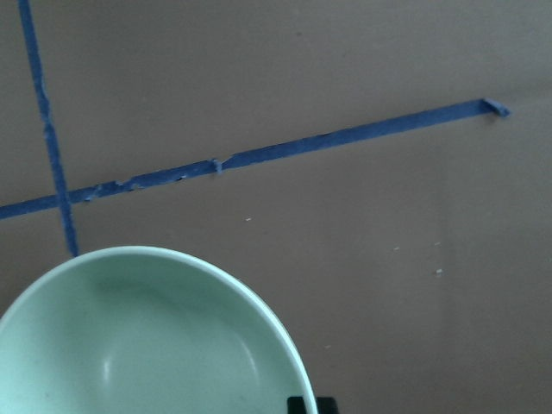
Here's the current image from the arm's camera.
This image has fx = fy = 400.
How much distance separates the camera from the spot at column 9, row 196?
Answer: Somewhere near 0.317 meters.
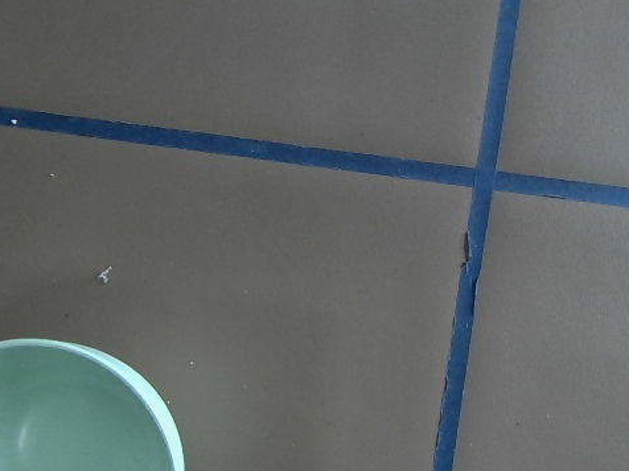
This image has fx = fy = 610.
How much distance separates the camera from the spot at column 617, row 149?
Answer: Somewhere near 0.311 meters.
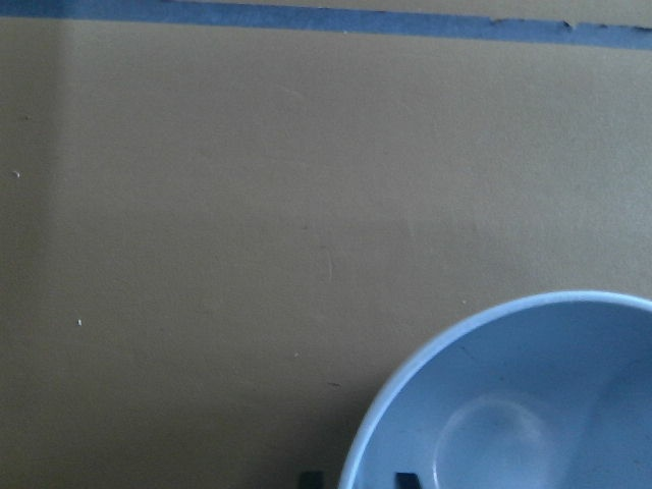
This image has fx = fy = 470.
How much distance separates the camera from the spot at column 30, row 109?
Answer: Somewhere near 0.188 meters.
